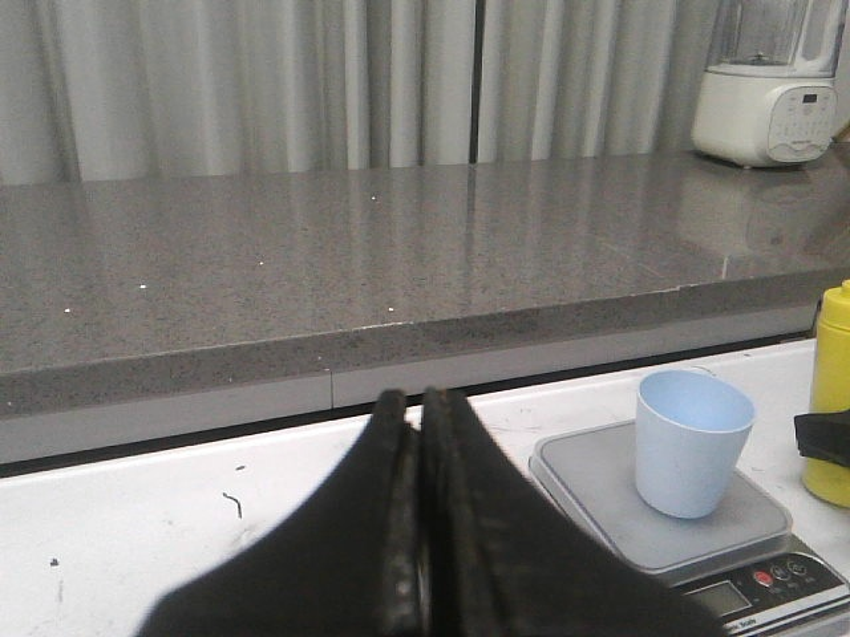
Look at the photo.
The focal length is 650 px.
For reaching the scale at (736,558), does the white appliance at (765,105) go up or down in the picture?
Down.
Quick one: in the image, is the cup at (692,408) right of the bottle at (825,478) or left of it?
Left.
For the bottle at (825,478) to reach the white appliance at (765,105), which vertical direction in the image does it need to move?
Up.
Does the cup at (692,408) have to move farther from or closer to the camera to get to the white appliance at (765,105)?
Farther.
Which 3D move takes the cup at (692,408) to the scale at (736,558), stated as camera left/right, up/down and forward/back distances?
Right: 0.016 m; down: 0.094 m; back: 0.032 m.
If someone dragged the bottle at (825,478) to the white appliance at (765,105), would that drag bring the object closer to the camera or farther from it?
Farther.
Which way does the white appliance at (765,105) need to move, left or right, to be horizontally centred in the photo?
Left.
